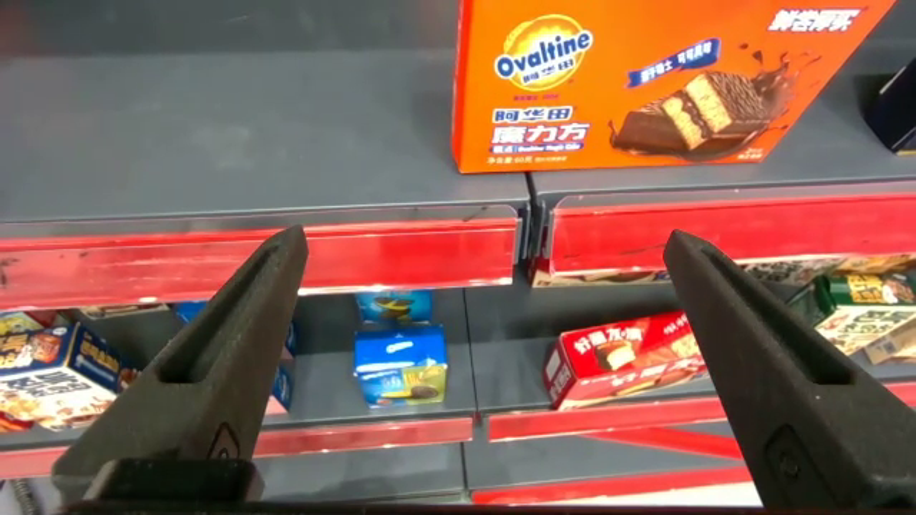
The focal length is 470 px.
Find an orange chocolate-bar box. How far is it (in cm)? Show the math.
Location: (646, 86)
Edges: (455, 86), (823, 86)
Size in pixels = 823 − 455 = 368 px
Physical size ≈ 17.9 cm
Depth = focal length × physical size / size in pixels = 470 × 17.9 / 368 = 22.9 cm
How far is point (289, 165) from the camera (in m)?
0.263
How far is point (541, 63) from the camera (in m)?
0.205
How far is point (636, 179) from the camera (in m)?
0.259
